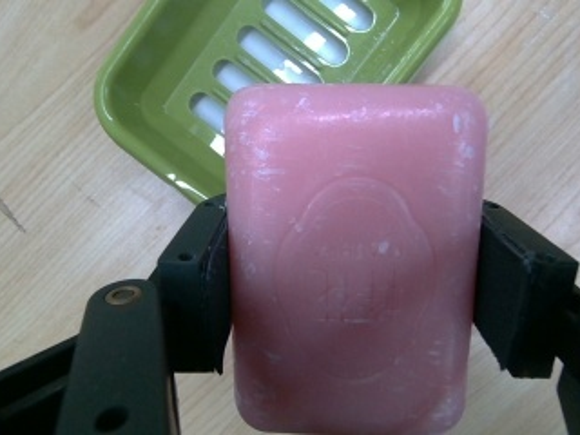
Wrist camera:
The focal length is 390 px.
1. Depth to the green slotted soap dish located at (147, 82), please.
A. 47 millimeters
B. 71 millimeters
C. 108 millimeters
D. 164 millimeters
D
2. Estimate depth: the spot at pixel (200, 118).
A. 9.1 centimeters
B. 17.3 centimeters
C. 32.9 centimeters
B
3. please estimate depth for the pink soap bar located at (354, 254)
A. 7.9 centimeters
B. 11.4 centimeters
A
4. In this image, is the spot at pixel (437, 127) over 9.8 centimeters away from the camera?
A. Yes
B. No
B
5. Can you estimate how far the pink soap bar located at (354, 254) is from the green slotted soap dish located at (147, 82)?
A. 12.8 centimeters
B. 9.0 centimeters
A
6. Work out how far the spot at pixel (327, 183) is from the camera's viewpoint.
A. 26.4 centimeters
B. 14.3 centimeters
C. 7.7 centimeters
C
